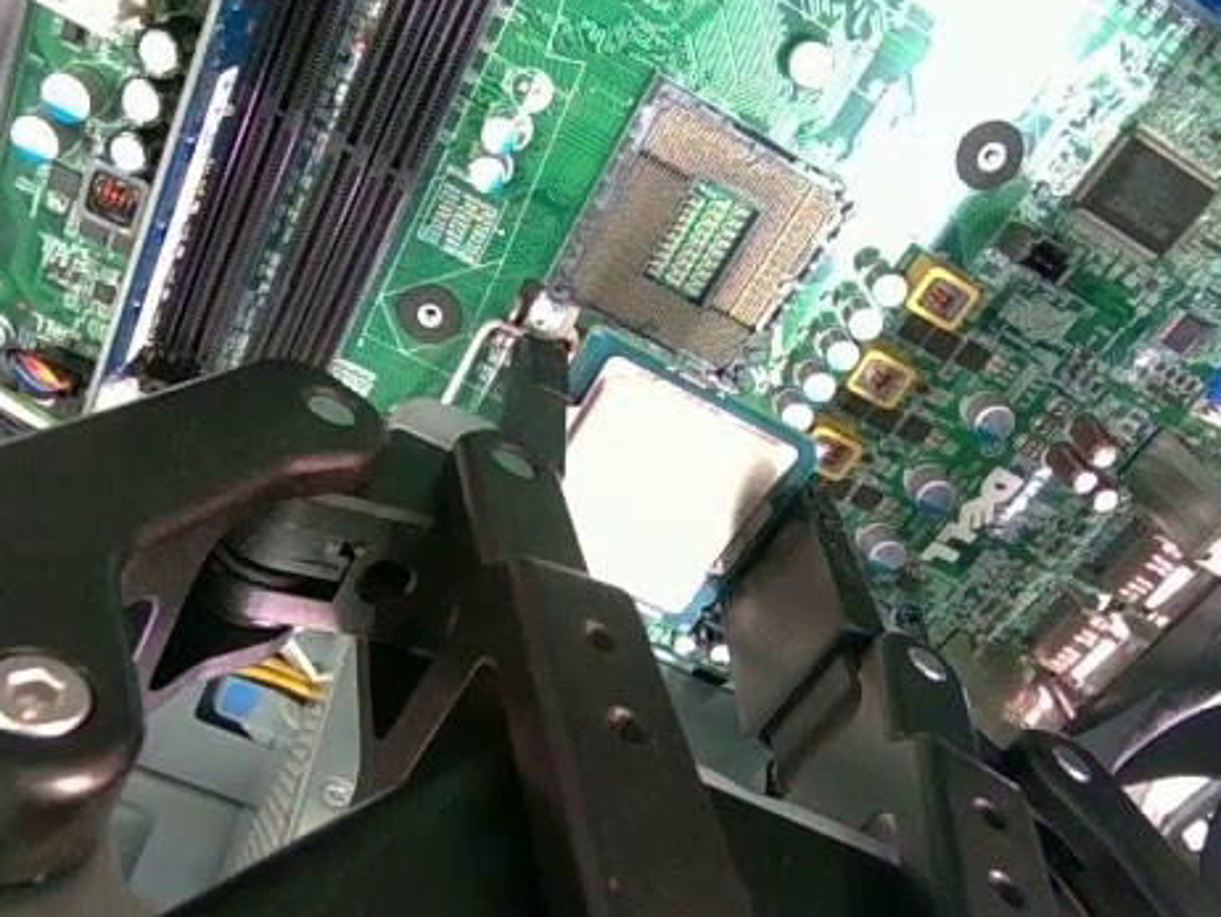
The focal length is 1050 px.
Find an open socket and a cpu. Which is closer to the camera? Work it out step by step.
Open socket: pixel (706, 233), depth ≈ 19.0 cm
Cpu: pixel (680, 466), depth ≈ 14.7 cm
Compare the depths: 14.7 < 19.0
Closer to the camera: cpu
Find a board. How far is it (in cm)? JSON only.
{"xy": [1063, 64], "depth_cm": 17.6}
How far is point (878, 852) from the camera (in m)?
0.093
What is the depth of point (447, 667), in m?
0.096
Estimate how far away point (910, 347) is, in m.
0.204
